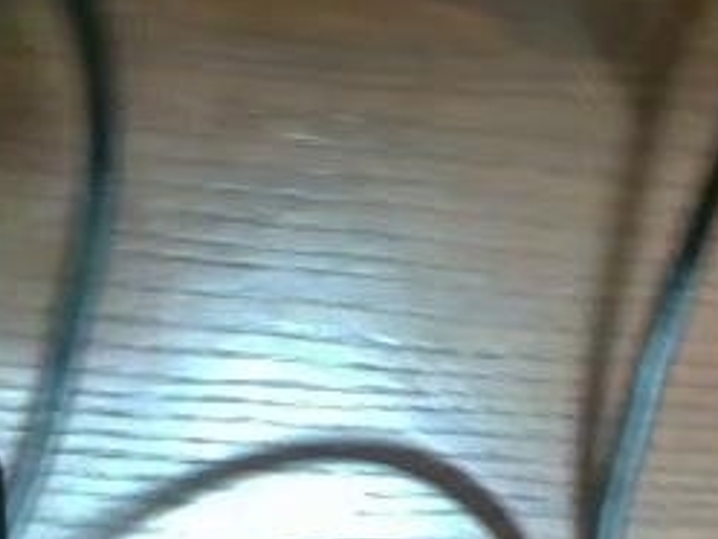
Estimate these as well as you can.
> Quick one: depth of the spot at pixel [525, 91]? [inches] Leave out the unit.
5
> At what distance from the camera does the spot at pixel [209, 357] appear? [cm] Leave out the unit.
14
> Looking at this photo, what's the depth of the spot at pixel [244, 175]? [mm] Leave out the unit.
135
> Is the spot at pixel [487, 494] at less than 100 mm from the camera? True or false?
false
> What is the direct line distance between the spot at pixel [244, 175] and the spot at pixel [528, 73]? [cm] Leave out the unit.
4
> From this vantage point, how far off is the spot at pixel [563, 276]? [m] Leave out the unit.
0.15
